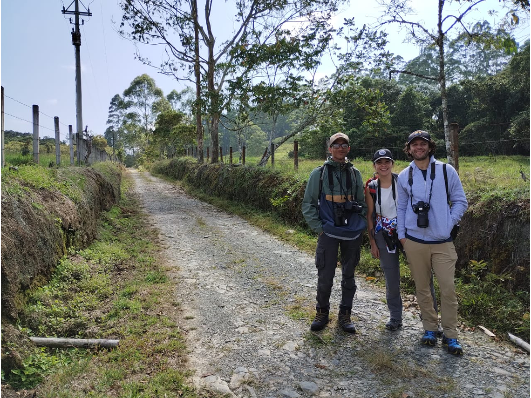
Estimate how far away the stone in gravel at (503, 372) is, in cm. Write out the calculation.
Edges: (492, 368), (511, 375)
True span: about 16.0 cm
Apparent span = sqrt((511 - 492)^2 + (375 - 368)^2) = 20 px
Focal length: about 340 px
Distance from the camera = focal length * true span / apparent span = 340 * 16.0 / 20 = 272.0 cm
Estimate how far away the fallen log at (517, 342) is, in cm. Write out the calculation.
Edges: (507, 333), (530, 349)
True span: about 24.5 cm
Apparent span = sqrt((530 - 507)^2 + (349 - 333)^2) = 28 px
Distance from the camera = focal length * true span / apparent span = 340 * 24.5 / 28 = 297.5 cm
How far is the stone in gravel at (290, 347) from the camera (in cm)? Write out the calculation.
Edges: (282, 346), (298, 346)
True span: about 15.4 cm
Apparent span = 298 - 282 = 16 px
Distance from the camera = focal length * true span / apparent span = 340 * 15.4 / 16 = 327.2 cm
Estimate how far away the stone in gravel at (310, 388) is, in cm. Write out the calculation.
Edges: (299, 386), (319, 388)
True span: about 15.7 cm
Apparent span = sqrt((319 - 299)^2 + (388 - 386)^2) = 20 px
Distance from the camera = focal length * true span / apparent span = 340 * 15.7 / 20 = 266.9 cm
